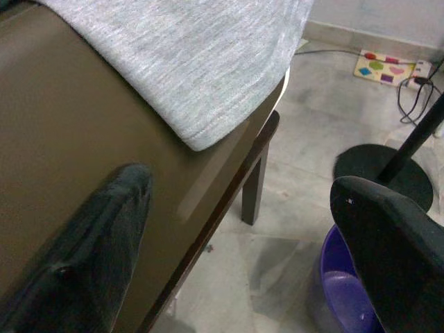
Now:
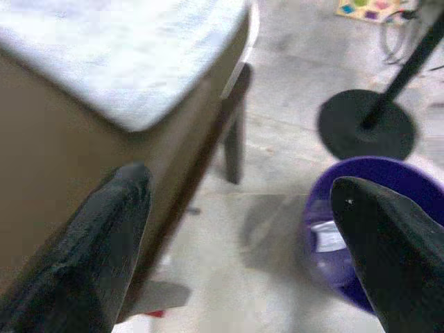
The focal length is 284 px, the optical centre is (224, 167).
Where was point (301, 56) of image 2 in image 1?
[320, 109]
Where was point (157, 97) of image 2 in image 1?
[220, 124]
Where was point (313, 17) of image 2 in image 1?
[332, 76]
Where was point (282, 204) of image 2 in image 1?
[295, 249]
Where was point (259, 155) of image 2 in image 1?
[274, 199]
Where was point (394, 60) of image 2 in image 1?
[409, 120]
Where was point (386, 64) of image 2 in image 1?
[401, 123]
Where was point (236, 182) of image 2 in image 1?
[251, 223]
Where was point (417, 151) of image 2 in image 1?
[433, 207]
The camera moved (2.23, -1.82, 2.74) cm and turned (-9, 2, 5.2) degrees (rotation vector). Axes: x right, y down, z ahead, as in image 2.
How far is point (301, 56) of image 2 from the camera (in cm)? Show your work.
In image 1: (320, 109)
Lens distortion: small
Without the rotation = (320, 109) rotated by (9, -2, -5.2) degrees = (306, 53)
Disparity in x = 306 − 301 = 5 px, too small to triangulate
Depth ≈ 98.3 cm
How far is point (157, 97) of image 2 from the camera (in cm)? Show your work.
In image 1: (220, 124)
Lens distortion: small
Without the rotation = (220, 124) rotated by (9, -2, -5.2) degrees = (204, 78)
Disparity in x = 204 − 157 = 47 px
Pixels from centre = 204 − 224 = -20 px
Depth = (focal length × move right − pixels from centre × move ahead) ÷ disparity = (284 × 2.23 − (-20) × 2.74) ÷ 47 = (633.32 − (-54.8)) ÷ 47 = 688.12 ÷ 47 = 14.6 cm
